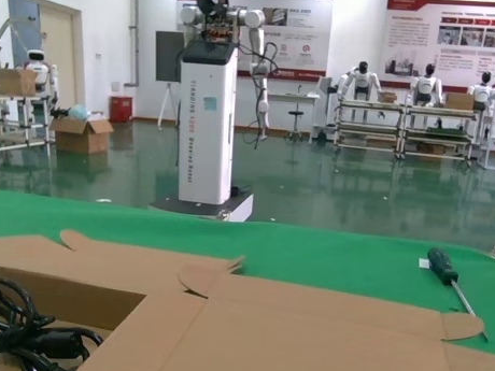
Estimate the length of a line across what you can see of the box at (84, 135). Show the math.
True size ≈ 60.8 cm
Endpoints: (55, 134), (107, 136)
Size in pixels = √((107 − 55)² + (136 − 134)²) = 52 px
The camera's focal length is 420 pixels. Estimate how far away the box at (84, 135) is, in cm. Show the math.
Distance = focal length × true size / size in pixels = 420 × 60.8 / 52 = 491.1 cm
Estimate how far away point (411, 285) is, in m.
0.624
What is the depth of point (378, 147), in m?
6.144
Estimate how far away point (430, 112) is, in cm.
573.2
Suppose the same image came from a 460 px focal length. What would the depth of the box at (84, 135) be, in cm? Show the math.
Distance = focal length × true size / size in pixels = 460 × 60.8 / 52 = 537.8 cm
